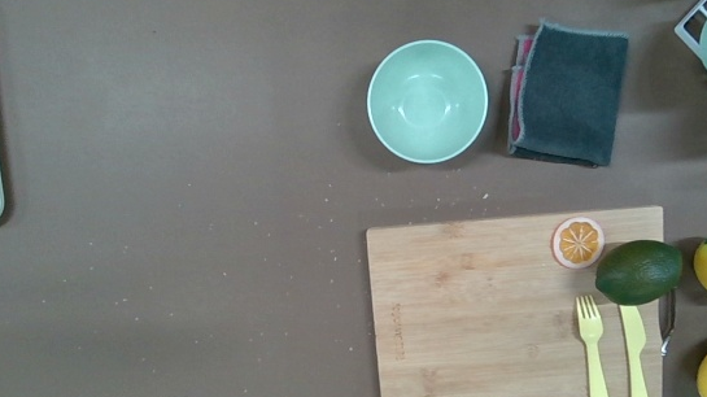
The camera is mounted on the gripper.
[request] how wide the pale green bowl is (mm)?
[reply] 119
[request] How wide should I open the fingers to get around the orange slice (mm)?
[reply] 56
